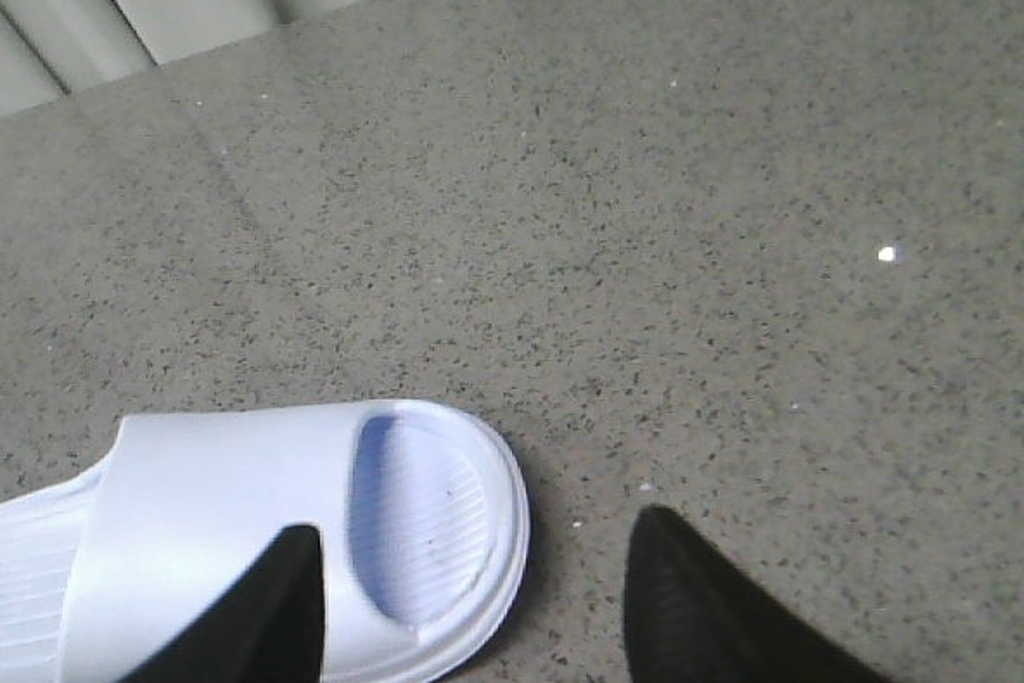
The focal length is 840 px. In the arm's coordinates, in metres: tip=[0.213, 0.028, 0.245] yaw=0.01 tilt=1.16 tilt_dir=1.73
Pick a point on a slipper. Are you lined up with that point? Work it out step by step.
Slipper: pixel (49, 590)
Going straight down, the gripper lands: below the image
Gap right in the image ≈ -0.183 m
Gap up in the image ≈ 0.084 m
Image right, in the arm's axes = (cos(yaw), sin(yaw)) = (cos(0.01), sin(0.01)) = (1.000, 0.010)
Image up, in the arm's axes = (-sin(yaw), cos(yaw)) = (-0.010, 1.000)
Move = gap right × image right + gap up × image up = -0.183 × (1.000, 0.010) + 0.084 × (-0.010, 1.000) = (-0.184, 0.082) m
Goal = tip + move = (0.213, 0.028) + (-0.184, 0.082) = (0.029, 0.110) m
Distance to move = √((-0.184)² + 0.082²) = 0.201 m
Lined up (within 0.02 m)? 0.201 ≥ 0.02, so no
